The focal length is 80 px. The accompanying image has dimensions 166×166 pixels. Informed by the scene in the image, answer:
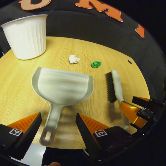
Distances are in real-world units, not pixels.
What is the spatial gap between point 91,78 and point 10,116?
29.5 centimetres

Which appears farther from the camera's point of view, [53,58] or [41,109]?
[53,58]

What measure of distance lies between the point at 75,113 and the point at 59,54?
288mm

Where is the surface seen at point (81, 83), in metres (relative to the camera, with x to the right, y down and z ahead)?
(-0.006, 0.003, 0.249)

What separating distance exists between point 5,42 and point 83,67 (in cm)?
76.7

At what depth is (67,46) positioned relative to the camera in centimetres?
37.2

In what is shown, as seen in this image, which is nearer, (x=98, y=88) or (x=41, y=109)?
(x=41, y=109)

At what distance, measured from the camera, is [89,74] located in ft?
0.95

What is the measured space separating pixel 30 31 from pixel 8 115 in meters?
0.32

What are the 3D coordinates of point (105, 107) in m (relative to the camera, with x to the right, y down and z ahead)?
(0.079, 0.090, 0.229)

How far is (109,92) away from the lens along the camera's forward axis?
266mm

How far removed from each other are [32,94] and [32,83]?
1.52 inches

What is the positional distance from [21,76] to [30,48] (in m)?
0.13

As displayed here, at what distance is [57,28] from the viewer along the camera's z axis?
34.9 centimetres

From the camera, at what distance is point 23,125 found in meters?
0.07

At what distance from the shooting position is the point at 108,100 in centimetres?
24.8

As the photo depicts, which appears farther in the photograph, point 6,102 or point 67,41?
point 67,41

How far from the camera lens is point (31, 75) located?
0.679 feet

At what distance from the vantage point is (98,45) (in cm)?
49.4

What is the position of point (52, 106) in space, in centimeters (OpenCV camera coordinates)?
(-7.6, 6.8, 16.9)

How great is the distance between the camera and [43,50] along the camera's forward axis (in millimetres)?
266

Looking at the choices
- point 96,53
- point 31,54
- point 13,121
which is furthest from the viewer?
point 96,53

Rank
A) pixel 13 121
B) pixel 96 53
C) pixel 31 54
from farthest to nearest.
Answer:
pixel 96 53 → pixel 31 54 → pixel 13 121
